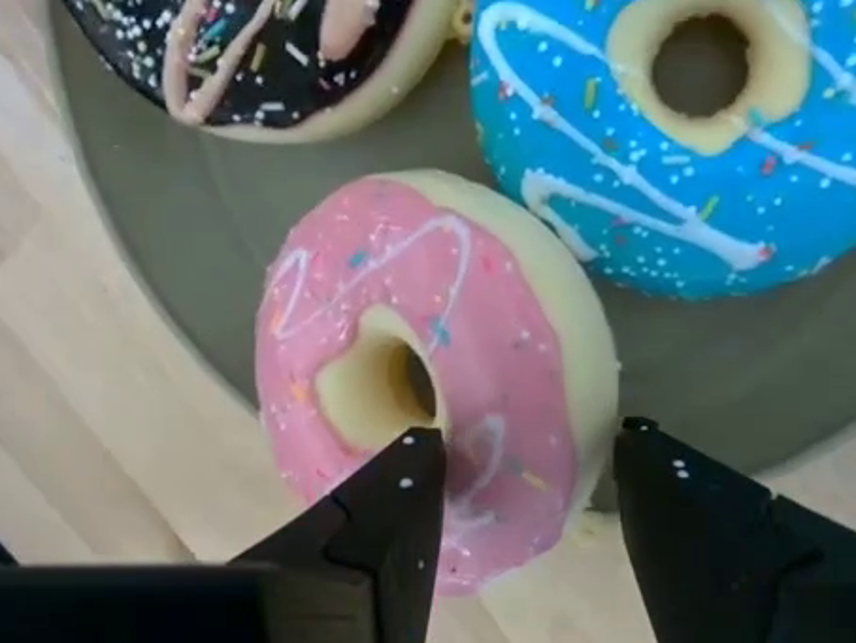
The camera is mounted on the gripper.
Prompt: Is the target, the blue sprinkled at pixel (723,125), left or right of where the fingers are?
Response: Right for the blue sprinkled at pixel (723,125).

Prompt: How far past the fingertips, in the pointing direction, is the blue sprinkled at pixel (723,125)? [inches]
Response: 0.6 inches from the fingertips.

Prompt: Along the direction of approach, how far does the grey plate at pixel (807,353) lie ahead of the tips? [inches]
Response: Close to 0.8 inches.

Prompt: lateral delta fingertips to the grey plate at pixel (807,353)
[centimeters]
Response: Around 6.0 centimeters to the right.

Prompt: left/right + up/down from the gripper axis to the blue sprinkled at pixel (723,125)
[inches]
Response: The gripper should go 1.3 inches to the right and 2.1 inches up.

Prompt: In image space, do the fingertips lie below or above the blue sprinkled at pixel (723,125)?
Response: The fingertips appear below the blue sprinkled at pixel (723,125) in the picture.

